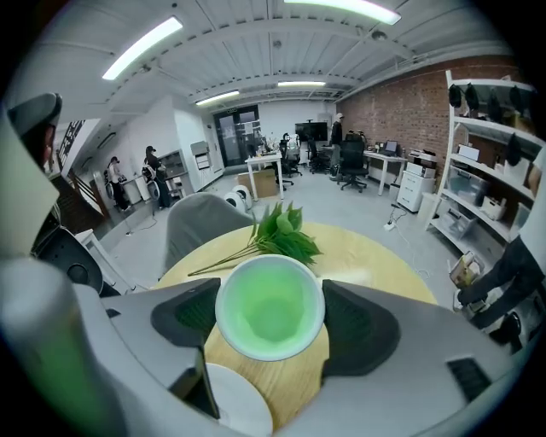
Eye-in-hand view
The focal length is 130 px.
- lens-to-pixel (256,198) distance: 2.41 metres
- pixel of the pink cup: no pink cup in view
- pixel of the leaves: (281,234)
